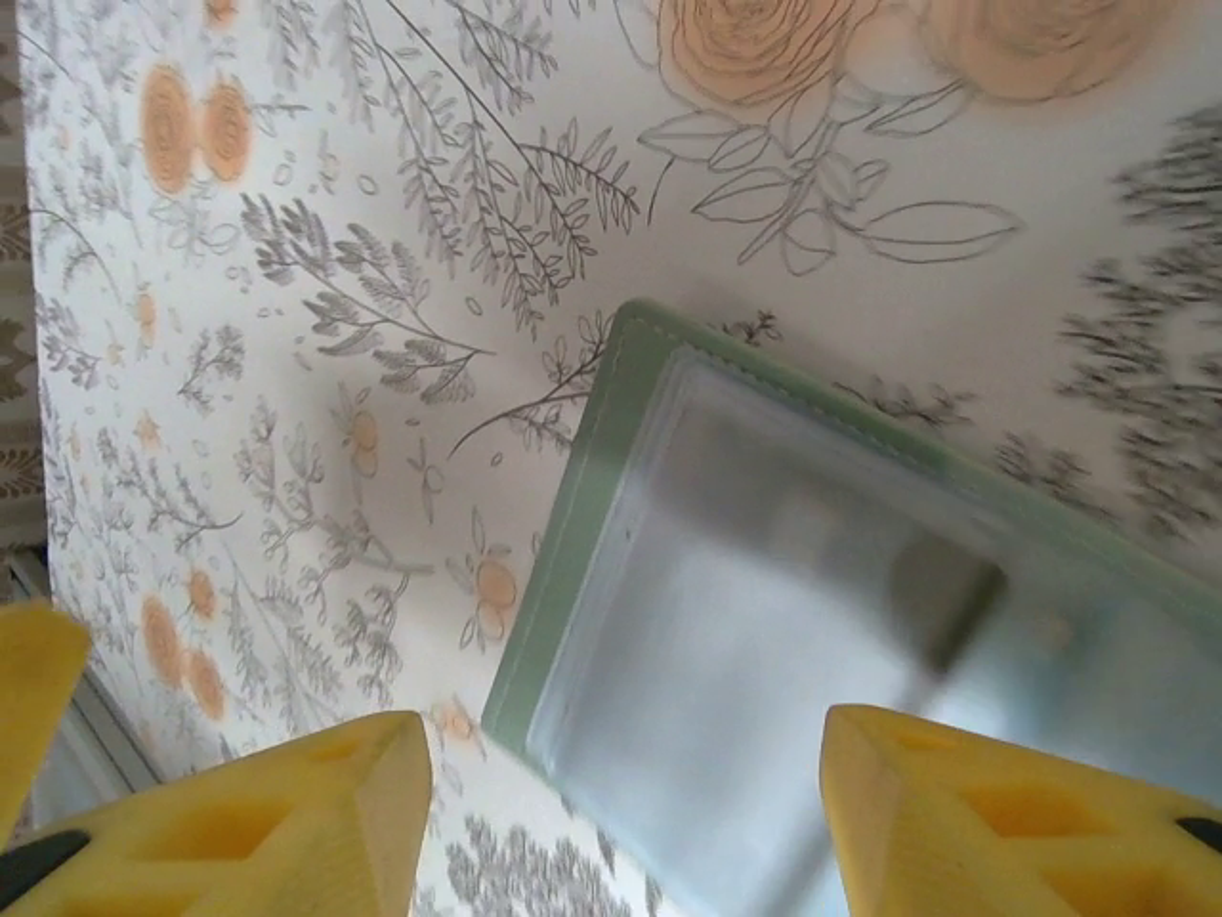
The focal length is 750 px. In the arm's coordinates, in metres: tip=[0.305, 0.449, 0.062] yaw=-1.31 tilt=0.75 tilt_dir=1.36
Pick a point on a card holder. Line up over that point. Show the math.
Card holder: at (842, 652)
Where the gripper would land: (761, 657)
Offset right in the image ≈ 0.013 m
Offset up in the image ≈ 0.004 m
Image right, in the arm's axes = (cos(yaw), sin(yaw)) = (cos(-1.31), sin(-1.31)) = (0.258, -0.966)
Image up, in the arm's axes = (-sin(yaw), cos(yaw)) = (0.966, 0.258)
Move = offset right · image right + offset up · image up = 0.013 · (0.258, -0.966) + 0.004 · (0.966, 0.258) = (0.007, -0.012) m
Target = tip + move = (0.305, 0.449) + (0.007, -0.012) = (0.312, 0.437) m
Length of the move = √(0.007² + (-0.012)²) = 0.014 m
Already lined up (within 0.02 m)? 0.014 < 0.02, so yes
